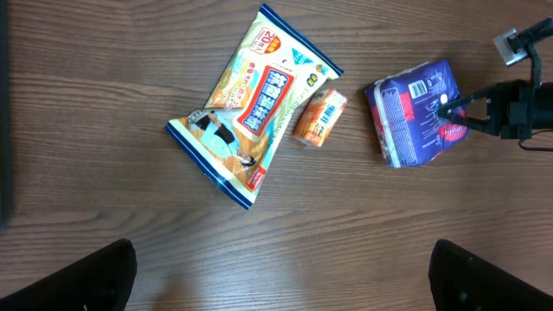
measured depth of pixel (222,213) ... 38.4 cm
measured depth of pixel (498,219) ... 50.3 cm
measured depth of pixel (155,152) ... 35.7 cm
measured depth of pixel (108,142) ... 34.3 cm
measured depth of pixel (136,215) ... 35.8 cm
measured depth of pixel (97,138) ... 34.0 cm
